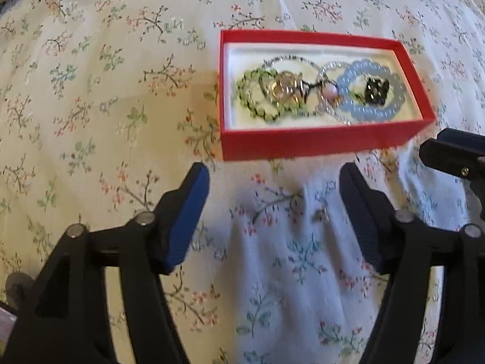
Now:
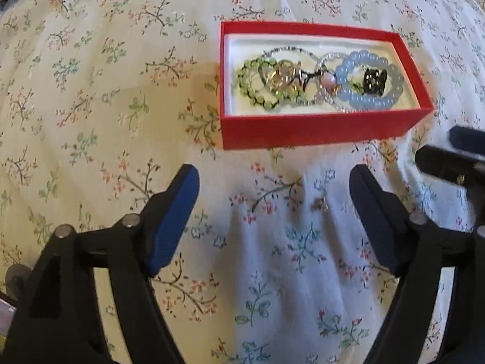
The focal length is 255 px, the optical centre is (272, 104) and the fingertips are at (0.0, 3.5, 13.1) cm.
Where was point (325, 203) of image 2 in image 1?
[325, 214]
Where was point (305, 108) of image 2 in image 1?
[306, 120]
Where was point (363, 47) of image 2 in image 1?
[364, 55]
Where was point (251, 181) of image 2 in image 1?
[252, 192]
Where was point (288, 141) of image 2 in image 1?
[288, 153]
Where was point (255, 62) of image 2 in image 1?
[255, 72]
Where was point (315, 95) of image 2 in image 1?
[317, 106]
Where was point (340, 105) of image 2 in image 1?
[342, 116]
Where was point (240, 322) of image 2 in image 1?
[241, 332]
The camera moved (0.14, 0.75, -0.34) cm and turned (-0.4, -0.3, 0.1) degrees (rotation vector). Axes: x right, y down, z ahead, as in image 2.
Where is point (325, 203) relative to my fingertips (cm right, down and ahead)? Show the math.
Match in image 1: (325, 214)
Lens distortion: too large to triangulate
Depth by eye ~ 19.5 cm
Right of the camera ~ 4.3 cm
Down from the camera ~ 8.2 cm
Offset = (right, down, depth) - fingertips = (4.3, 8.2, 19.5) - (0.0, 3.5, 13.1) = (4.3, 4.7, 6.4) cm
Between the fingers? no
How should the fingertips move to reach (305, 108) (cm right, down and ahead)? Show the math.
Match in image 1: (306, 120)
Lens distortion: small
With the camera's turn undone = (306, 120) rotated by (0.4, 0.3, -0.1) degrees = (307, 118)
Parallax in y = 118 - 108 = 10 px
Pixels from centre = 118 - 104 = 14 px
Depth = (focal length * move down - pixels from centre * move ahead) / parallax = (255 * 0.75 - 14 * (-0.34)) / 10 = (191.25 - (-4.76)) / 10 = 196.01 / 10 = 19.6 cm
Right of the camera = (x - centre x) * depth / focal length = (305 - 272) * 19.6 / 255 = 2.5 cm
Down from the camera = (y - centre y) * depth / focal length = (108 - 104) * 19.6 / 255 = 0.3 cm
Offset = (right, down, depth) - fingertips = (2.5, 0.3, 19.6) - (0.0, 3.5, 13.1) = (2.5, -3.2, 6.5) cm
Between the fingers? no
